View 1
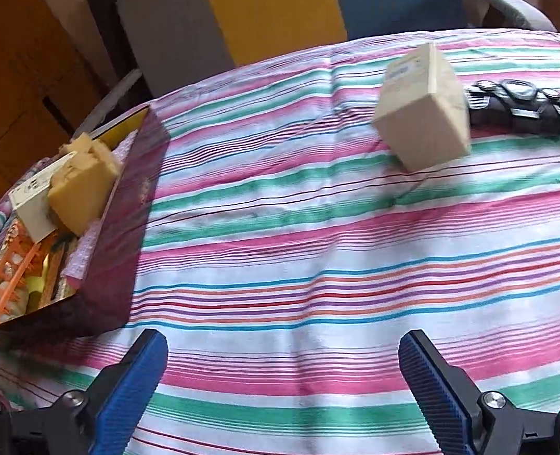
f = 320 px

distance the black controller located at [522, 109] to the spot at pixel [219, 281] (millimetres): 267
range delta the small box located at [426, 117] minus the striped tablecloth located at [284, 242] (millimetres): -43
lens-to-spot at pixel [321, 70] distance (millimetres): 354
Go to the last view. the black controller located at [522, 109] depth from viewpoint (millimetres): 186
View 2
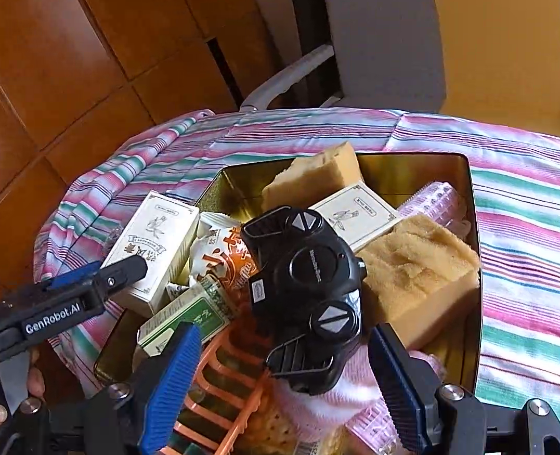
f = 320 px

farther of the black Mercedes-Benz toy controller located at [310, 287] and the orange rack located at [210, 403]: orange rack
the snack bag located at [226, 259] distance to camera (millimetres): 233
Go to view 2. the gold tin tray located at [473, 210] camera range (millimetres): 201
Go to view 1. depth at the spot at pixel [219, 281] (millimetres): 211
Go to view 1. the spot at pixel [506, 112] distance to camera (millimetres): 195
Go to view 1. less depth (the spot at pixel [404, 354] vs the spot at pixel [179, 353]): spot at pixel [404, 354]
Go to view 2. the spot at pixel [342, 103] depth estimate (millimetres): 1007
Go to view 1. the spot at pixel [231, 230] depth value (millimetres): 239
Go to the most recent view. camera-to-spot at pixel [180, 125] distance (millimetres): 718
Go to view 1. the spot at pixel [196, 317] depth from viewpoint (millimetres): 196
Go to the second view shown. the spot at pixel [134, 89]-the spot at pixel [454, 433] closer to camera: spot at pixel [454, 433]
